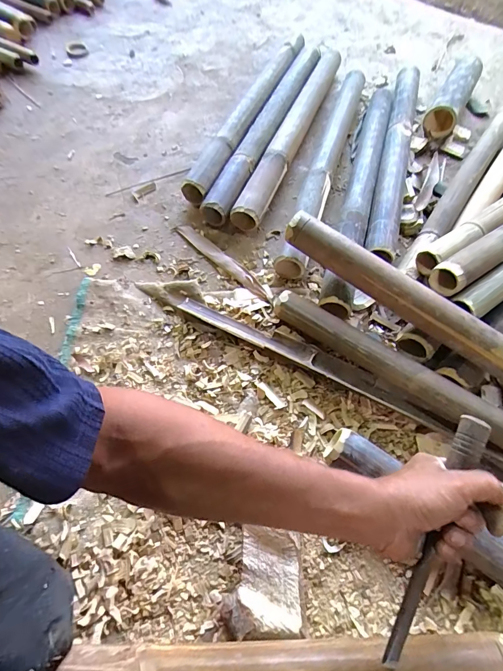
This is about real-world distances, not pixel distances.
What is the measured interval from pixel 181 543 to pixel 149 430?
269 mm

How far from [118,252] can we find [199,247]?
14.6cm

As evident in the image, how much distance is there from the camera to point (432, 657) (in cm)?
34.3

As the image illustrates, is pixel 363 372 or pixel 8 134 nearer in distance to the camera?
pixel 363 372

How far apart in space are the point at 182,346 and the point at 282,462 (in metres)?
0.32

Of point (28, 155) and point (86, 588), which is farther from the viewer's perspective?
point (28, 155)

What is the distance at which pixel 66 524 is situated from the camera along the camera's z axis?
45.8 centimetres

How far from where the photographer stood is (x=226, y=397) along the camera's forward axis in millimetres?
540

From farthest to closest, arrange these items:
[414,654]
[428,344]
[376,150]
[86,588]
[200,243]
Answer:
[376,150]
[200,243]
[428,344]
[86,588]
[414,654]

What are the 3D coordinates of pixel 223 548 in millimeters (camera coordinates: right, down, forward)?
(-36, 273, 463)

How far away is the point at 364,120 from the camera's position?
2.790 ft

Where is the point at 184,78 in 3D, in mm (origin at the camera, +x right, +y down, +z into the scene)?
(-168, -648, 909)

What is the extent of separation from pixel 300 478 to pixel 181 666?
0.771 feet

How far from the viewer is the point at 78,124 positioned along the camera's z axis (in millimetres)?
806

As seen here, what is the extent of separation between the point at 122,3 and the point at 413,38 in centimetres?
83.2

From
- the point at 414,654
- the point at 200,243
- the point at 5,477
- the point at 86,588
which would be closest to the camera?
the point at 5,477

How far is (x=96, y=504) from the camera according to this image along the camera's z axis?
0.47 meters

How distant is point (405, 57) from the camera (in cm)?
100.4

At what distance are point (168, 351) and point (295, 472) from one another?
1.104ft

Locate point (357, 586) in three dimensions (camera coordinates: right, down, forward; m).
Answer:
(0.133, 0.314, 0.451)

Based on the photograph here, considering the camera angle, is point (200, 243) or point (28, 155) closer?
point (200, 243)

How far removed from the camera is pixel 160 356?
575mm

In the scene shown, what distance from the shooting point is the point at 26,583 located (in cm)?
39.7
